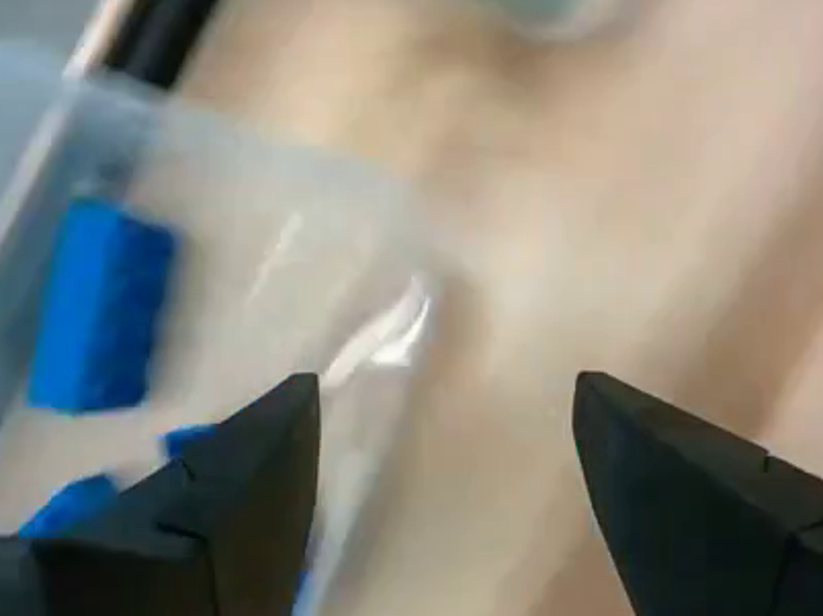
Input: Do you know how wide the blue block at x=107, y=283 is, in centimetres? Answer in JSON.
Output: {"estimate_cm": 3.6}
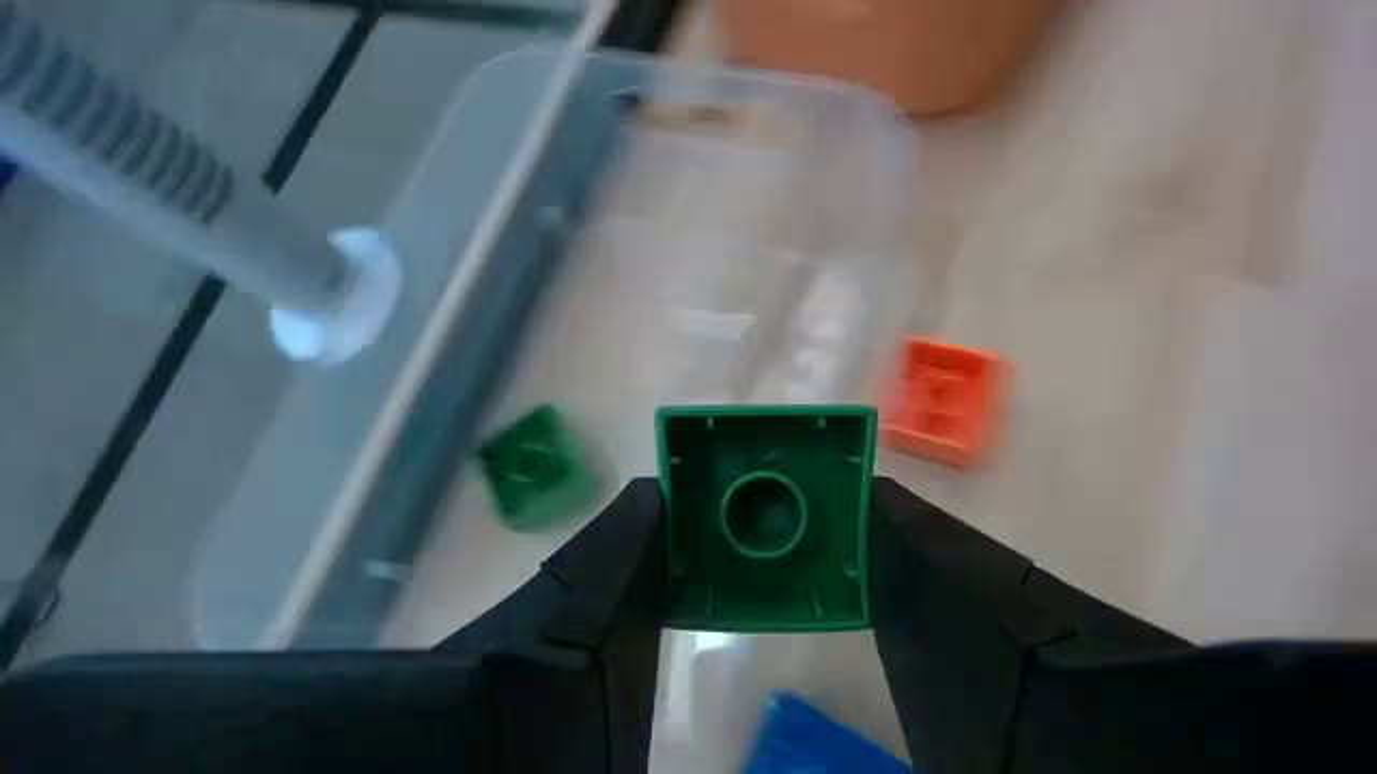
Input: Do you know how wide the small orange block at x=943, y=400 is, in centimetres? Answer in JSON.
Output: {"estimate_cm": 3.2}
